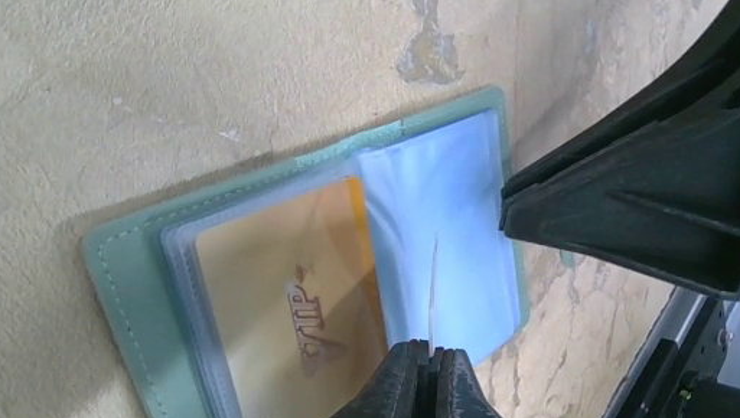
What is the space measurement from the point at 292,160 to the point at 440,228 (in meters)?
0.07

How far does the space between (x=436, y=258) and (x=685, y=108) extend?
0.316ft

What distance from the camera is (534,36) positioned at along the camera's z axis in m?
0.26

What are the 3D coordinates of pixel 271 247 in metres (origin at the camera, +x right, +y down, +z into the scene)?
(-0.025, 0.010, 0.170)

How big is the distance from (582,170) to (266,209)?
3.90 inches

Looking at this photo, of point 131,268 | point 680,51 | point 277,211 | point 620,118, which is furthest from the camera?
point 680,51

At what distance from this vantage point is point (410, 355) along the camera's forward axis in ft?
0.42

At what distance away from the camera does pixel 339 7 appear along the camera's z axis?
0.19 meters

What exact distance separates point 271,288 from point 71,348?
48 mm

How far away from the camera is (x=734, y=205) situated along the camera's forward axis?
0.18m

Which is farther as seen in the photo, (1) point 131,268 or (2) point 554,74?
(2) point 554,74

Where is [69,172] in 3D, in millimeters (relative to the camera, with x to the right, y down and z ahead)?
(-64, -7, 145)

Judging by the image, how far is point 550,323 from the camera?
0.29 meters

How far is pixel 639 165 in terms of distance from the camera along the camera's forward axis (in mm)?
188

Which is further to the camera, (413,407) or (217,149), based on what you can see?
(217,149)

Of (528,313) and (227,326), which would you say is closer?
(227,326)

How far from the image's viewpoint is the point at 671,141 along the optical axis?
180 mm

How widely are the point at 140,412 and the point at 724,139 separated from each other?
18.0cm

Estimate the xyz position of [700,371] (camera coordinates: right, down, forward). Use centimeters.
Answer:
(24.7, 12.1, 42.7)

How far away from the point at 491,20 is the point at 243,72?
0.11 m

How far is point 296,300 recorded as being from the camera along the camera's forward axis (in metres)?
0.18

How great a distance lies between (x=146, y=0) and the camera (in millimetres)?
153

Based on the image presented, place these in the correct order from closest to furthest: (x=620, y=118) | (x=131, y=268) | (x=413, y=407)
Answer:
(x=413, y=407) < (x=131, y=268) < (x=620, y=118)
